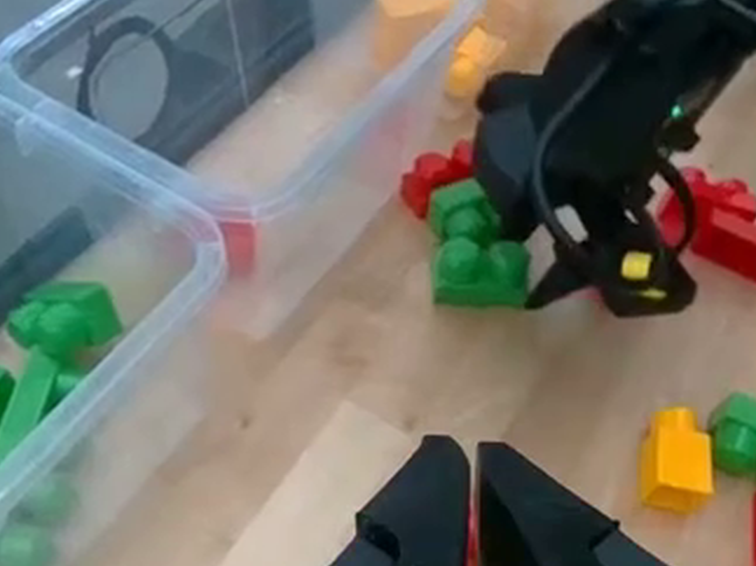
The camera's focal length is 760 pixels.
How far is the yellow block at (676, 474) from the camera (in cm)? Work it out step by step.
Real size ≈ 5.9 cm
Opposite edges: (676, 408), (676, 511)
Apparent size = 511 - 408 = 103 px
Depth = focal length * real size / apparent size = 760 * 5.9 / 103 = 43.5 cm
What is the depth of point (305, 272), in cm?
48.8
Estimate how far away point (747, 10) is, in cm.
31.5
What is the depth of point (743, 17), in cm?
31.4
